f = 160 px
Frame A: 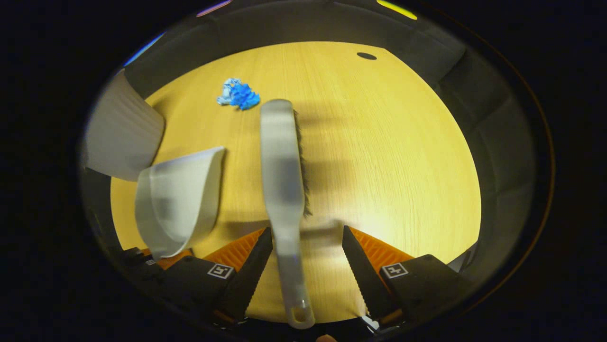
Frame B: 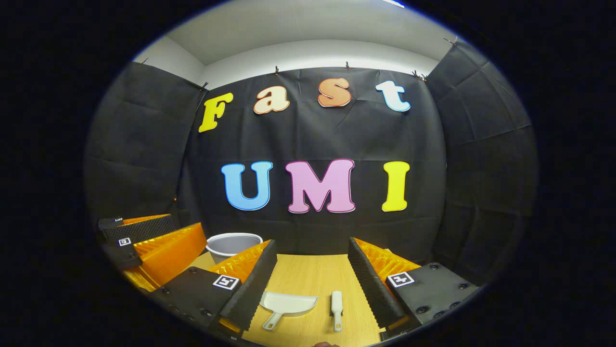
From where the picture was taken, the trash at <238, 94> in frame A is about 18.3cm away.
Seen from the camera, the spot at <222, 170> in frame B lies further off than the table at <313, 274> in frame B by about 16.1cm.
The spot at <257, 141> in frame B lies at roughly 46.3cm from the camera.
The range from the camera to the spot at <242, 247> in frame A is 9.8cm.
